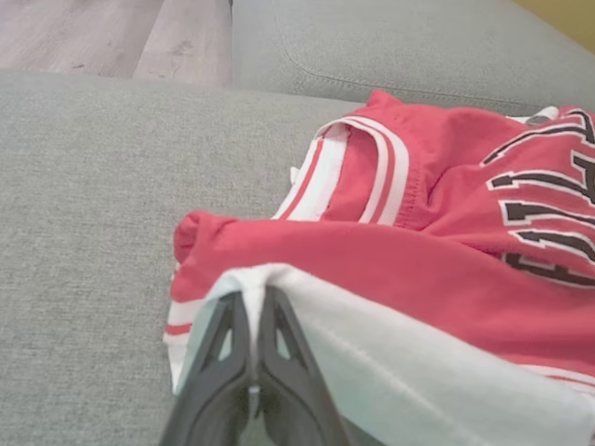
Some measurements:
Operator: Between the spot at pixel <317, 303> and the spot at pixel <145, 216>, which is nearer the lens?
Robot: the spot at pixel <317, 303>
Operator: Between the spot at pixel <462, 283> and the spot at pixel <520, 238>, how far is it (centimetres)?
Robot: 3.3 centimeters
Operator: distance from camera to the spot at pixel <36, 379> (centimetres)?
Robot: 14.0 centimeters
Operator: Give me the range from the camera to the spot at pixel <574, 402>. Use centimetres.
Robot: 13.0 centimeters
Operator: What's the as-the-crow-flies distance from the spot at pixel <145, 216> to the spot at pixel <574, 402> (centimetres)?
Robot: 17.8 centimeters
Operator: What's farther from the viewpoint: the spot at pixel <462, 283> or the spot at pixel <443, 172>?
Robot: the spot at pixel <443, 172>
